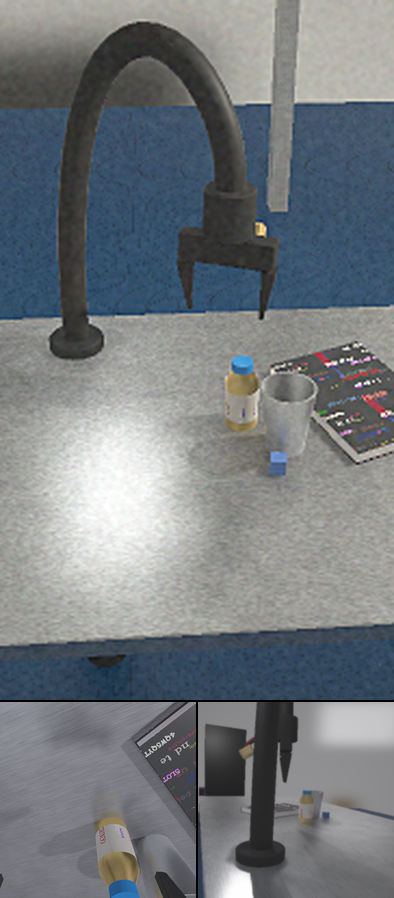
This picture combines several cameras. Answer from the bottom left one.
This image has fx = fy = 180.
- Align with the cup at pixel [169, 862]: left or right? Use a full sentence.
- To line up with the cup at pixel [169, 862], the gripper must shift right.
- right of the claw: the bottle at pixel [117, 858]? Return a boolean.
- true
- Distance from the jaw tips to the bottle at pixel [117, 858] along the approach axis (m)? Use a full sentence.
- In the gripper's forward direction, the gap from the tips to the bottle at pixel [117, 858] measures 0.059 m.
- How far is the cup at pixel [169, 862] in front of your fingers, counting only the gripper's forward direction (m)? Use a full sentence.
- The approach-axis offset between the TCP and the cup at pixel [169, 862] is 0.074 m.
